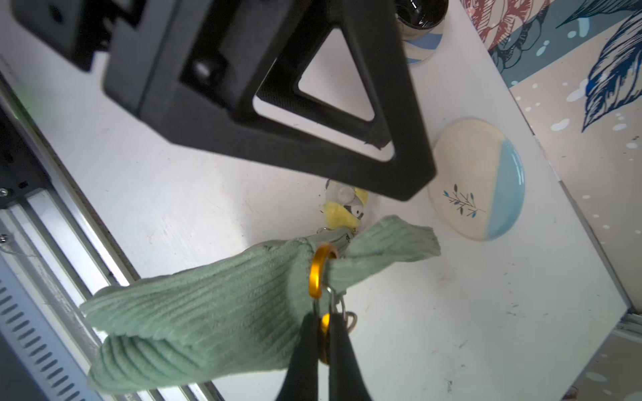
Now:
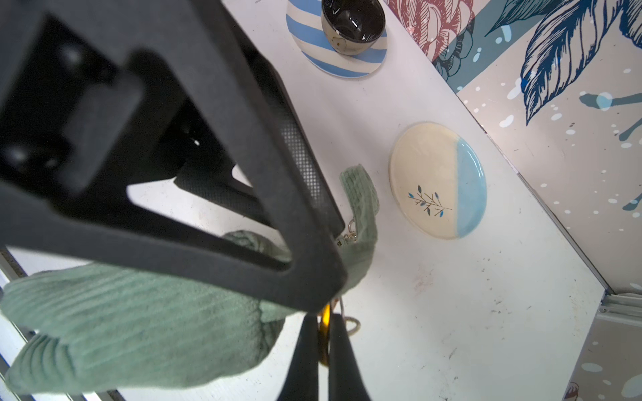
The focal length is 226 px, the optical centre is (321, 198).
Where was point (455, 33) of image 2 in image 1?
[522, 21]
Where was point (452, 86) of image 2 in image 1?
[506, 80]
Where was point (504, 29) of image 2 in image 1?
[581, 22]
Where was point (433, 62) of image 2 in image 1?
[490, 51]
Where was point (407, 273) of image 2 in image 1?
[432, 267]
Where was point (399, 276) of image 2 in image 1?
[423, 269]
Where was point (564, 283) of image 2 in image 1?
[586, 297]
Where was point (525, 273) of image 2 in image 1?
[547, 282]
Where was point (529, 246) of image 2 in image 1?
[558, 256]
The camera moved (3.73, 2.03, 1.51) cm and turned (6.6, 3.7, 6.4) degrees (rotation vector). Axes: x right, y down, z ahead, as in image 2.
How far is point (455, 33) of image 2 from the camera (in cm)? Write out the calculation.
Match in image 1: (522, 21)
Lens distortion: small, but non-square pixels can throw off triangulation
Depth by eye ≈ 46.8 cm
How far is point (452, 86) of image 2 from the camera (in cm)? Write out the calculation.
Match in image 1: (506, 80)
Lens distortion: small, but non-square pixels can throw off triangulation
Depth by eye ≈ 52.0 cm
